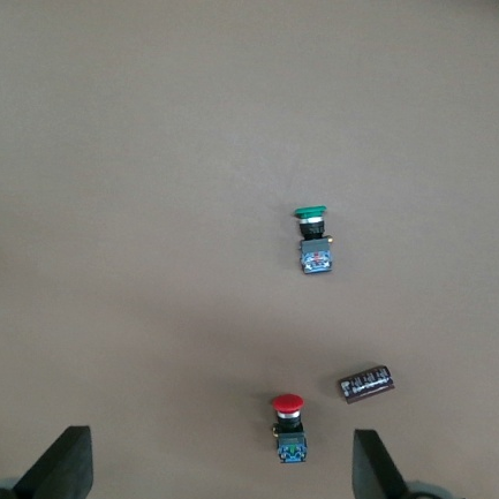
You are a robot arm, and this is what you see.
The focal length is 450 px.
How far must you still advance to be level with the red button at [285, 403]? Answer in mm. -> 371 mm
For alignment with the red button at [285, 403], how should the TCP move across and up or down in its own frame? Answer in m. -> right: 0.050 m / down: 0.139 m
